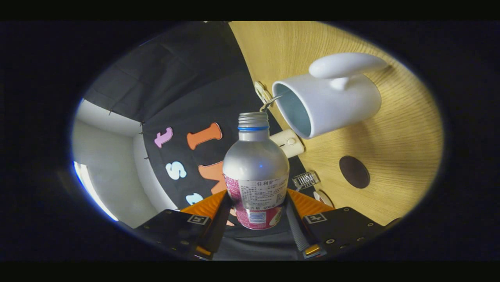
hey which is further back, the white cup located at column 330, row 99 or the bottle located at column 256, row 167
It would be the bottle.
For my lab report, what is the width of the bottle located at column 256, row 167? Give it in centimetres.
I'd estimate 5.6 cm.
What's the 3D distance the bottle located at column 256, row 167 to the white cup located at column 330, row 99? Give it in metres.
Just about 0.077 m.
